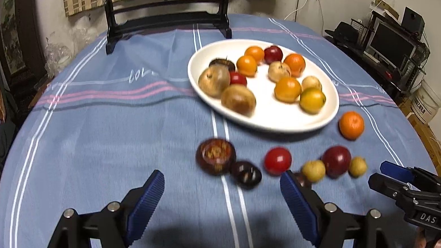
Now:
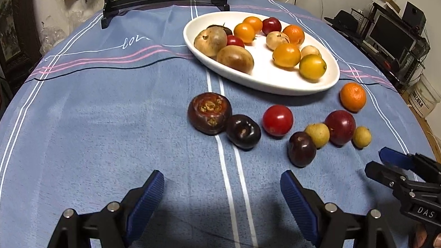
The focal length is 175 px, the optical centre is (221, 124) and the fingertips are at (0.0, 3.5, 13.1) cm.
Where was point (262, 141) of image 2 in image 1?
[264, 180]
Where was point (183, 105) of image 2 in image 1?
[191, 148]
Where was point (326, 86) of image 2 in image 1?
[325, 121]
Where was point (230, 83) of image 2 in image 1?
[234, 125]
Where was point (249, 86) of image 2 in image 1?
[251, 128]
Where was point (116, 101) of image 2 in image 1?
[127, 142]
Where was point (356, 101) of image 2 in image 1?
[354, 130]
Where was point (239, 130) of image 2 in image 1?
[242, 174]
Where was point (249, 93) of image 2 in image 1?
[251, 133]
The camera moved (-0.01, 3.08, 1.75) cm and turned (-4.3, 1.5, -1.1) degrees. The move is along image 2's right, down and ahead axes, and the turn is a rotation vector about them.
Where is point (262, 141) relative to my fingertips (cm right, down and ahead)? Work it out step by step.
In image 1: (264, 180)
Lens distortion: too large to triangulate
Depth by eye ≈ 16.2 cm
Right of the camera = (x − centre x) × depth / focal length = (262 − 221) × 16.2 / 175 = 3.8 cm
Down from the camera = (y − centre y) × depth / focal length = (141 − 124) × 16.2 / 175 = 1.6 cm
From the fingertips = (right, down, depth) − fingertips = (3.8, 1.6, 16.2) − (0.0, 3.5, 13.1) = (3.8, -1.9, 3.1) cm
Is that point where the fingertips would close? no
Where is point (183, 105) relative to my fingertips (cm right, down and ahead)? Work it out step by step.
In image 1: (191, 148)
Lens distortion: small
Corrected for the turn = (191, 148) rotated by (4.3, -1.5, 1.1) degrees = (186, 134)
Parallax in y = 134 − 105 = 29 px
Pixels from centre = 134 − 124 = 10 px
Depth = (focal length × move down − pixels from centre × move ahead) / parallax = (175 × 3.08 − 10 × 1.75) / 29 = (539 − 17.5) / 29 = 521.5 / 29 = 18.0 cm
Right of the camera = (x − centre x) × depth / focal length = (183 − 221) × 18.0 / 175 = -3.9 cm
Down from the camera = (y − centre y) × depth / focal length = (105 − 124) × 18.0 / 175 = -2.0 cm
From the fingertips = (right, down, depth) − fingertips = (-3.9, -2.0, 18.0) − (0.0, 3.5, 13.1) = (-3.9, -5.5, 4.9) cm
Is that point where the fingertips would close? no
